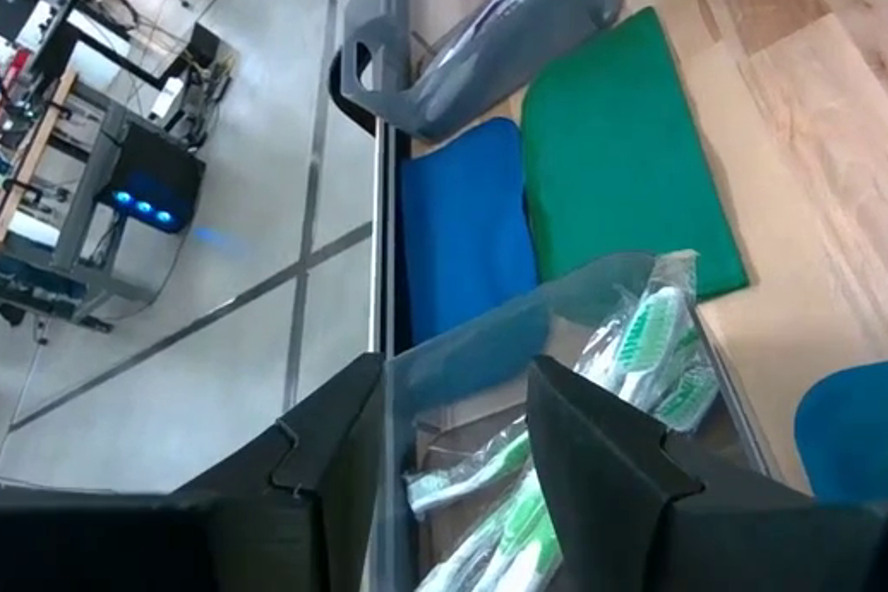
What's the distance between the gripper's fingertips and the green-bristled toothbrush near (434, 489)?
1) 33.7 cm
2) 21.0 cm
3) 8.1 cm
4) 13.1 cm
Answer: 2
